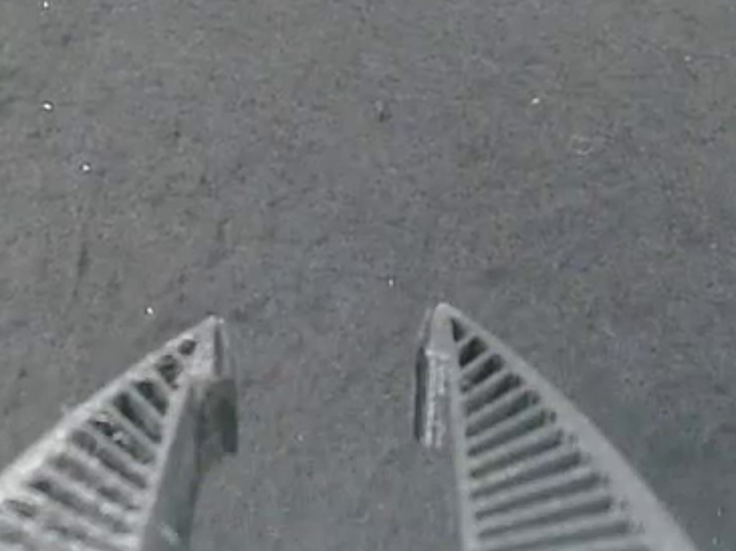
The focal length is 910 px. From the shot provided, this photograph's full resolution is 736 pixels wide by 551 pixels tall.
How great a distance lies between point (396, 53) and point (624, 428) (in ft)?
0.39

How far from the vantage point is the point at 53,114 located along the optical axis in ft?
0.79

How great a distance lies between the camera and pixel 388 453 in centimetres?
20.1

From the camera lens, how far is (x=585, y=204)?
9.27 inches

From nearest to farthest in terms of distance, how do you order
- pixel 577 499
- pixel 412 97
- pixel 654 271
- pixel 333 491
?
pixel 577 499, pixel 333 491, pixel 654 271, pixel 412 97

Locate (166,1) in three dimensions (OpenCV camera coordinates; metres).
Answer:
(-0.060, -0.081, 0.264)

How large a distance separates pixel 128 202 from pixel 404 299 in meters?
0.07

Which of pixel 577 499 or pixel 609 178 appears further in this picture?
pixel 609 178

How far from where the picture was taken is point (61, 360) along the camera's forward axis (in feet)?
0.68

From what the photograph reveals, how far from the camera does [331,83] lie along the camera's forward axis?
0.826ft

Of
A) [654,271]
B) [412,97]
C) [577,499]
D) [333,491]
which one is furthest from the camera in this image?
[412,97]

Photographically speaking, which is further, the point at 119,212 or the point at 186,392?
the point at 119,212

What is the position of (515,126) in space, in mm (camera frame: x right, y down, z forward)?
(39, -40, 247)

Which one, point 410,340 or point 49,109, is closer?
point 410,340

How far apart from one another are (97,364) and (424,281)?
0.260ft

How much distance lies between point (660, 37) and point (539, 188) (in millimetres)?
66

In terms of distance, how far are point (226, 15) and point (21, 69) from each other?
0.06m

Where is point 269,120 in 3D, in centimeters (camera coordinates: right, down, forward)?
(-2.7, -4.2, 24.4)

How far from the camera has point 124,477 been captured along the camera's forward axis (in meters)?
0.10

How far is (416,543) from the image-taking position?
0.19 metres

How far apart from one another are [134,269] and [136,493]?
12.9 cm

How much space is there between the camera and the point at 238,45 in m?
0.26

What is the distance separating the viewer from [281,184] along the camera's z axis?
234 millimetres
